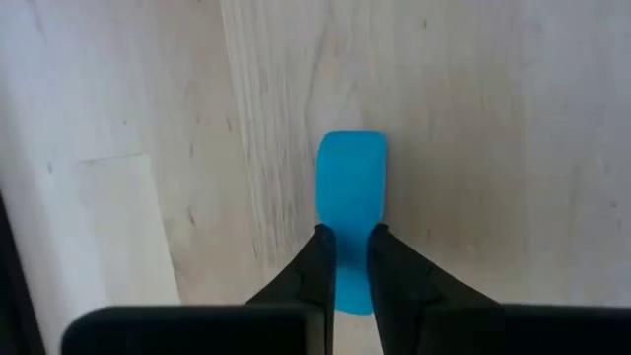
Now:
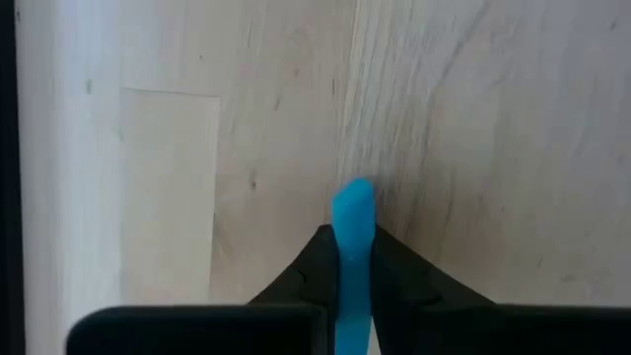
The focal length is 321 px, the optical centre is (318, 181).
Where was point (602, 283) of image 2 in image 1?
[516, 246]
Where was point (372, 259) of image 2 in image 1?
on the gripper
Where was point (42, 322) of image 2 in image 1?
out of view
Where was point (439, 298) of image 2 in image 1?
on the gripper
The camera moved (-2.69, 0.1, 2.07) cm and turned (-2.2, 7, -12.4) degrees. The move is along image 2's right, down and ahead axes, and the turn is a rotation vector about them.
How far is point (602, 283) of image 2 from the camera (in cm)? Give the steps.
In image 1: (516, 246)
Lens distortion: small
Corrected for the turn = (516, 246) rotated by (2.2, -7, 12.4) degrees = (449, 264)
Shift in x = 449 − 602 = -153 px
Pixels from centre = 449 − 318 = 131 px
Depth = (focal length × move right − pixels from centre × move ahead) / shift = (321 × (-2.69) − 131 × 2.07) / (-153) = (-863.49 − 271.17) / (-153) = -1134.66 / (-153) = 7.4 cm
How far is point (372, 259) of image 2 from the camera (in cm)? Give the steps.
In image 1: it moves with the camera, so can't triangulate
Depth ≈ 8.7 cm
